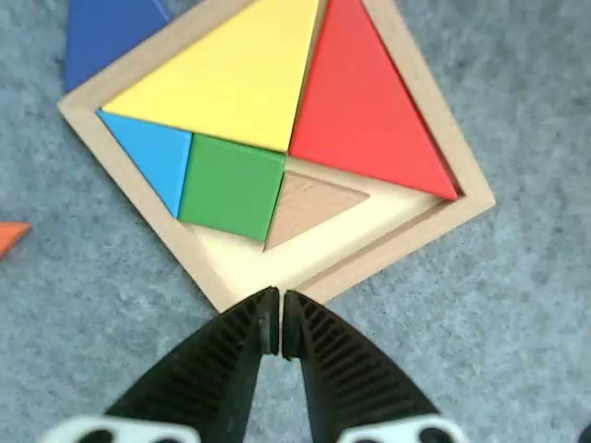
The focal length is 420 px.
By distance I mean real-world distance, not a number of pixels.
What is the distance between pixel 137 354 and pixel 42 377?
1.78 inches

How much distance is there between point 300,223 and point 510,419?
145 millimetres

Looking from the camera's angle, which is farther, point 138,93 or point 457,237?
point 457,237

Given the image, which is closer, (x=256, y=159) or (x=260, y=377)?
(x=256, y=159)

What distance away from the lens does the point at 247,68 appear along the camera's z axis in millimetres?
147

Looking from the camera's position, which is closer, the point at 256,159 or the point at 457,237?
the point at 256,159

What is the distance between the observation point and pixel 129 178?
0.157 m

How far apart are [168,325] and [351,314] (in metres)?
0.081

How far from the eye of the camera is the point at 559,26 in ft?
0.515

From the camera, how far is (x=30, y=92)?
0.155 metres

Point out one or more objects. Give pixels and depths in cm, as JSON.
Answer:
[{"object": "yellow triangle", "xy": [232, 77], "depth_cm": 14.8}]

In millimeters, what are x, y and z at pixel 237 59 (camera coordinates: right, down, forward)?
(-24, -57, 146)

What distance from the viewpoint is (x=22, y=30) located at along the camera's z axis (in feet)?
0.490

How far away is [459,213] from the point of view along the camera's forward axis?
168mm

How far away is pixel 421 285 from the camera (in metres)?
0.184

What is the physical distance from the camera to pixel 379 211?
171mm

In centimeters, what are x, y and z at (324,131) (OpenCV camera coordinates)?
(0.7, -3.4, 15.5)
